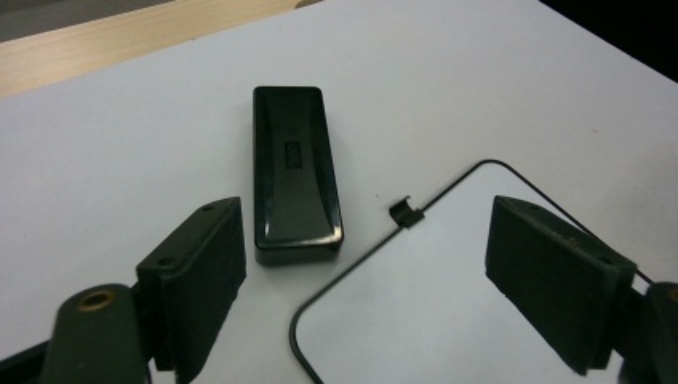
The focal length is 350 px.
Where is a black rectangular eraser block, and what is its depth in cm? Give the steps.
Location: (293, 173)
Edge pixels: (255, 176), (334, 175)
Size in pixels = √((334 − 255)² + (176 − 175)²) = 79 px
Real size ≈ 4.8 cm
Distance from the camera = focal length × real size ÷ size in pixels = 350 × 4.8 ÷ 79 = 21.3 cm
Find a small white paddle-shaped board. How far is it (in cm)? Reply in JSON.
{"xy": [446, 288], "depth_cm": 21.1}
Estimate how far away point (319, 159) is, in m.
0.222
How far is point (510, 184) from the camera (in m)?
0.261
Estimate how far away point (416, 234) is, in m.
0.229
